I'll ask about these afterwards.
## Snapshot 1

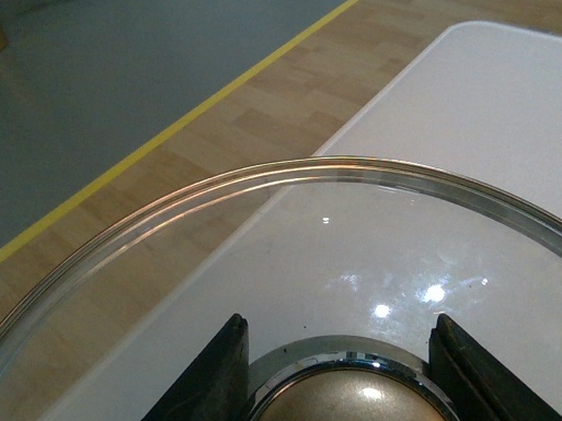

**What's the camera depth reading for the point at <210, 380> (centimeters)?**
7.1 centimeters

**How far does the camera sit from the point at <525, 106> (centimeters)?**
45.3 centimeters

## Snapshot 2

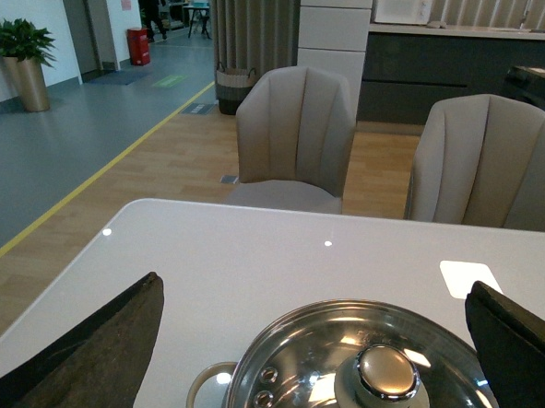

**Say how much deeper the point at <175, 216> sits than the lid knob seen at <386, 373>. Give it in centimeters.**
54.0 centimeters

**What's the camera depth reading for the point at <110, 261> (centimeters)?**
66.7 centimeters

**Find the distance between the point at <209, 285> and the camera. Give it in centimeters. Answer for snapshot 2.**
61.3 centimeters

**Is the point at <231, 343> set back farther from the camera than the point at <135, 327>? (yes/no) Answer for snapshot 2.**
Yes

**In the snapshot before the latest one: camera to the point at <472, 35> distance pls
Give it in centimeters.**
56.3 centimeters

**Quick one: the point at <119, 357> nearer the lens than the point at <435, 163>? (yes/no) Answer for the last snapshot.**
Yes

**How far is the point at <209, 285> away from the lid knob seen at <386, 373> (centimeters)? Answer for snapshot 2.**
40.0 centimeters

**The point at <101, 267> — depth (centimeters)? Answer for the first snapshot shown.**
16.1 centimeters

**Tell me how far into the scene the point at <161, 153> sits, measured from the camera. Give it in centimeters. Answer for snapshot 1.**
175.8 centimeters

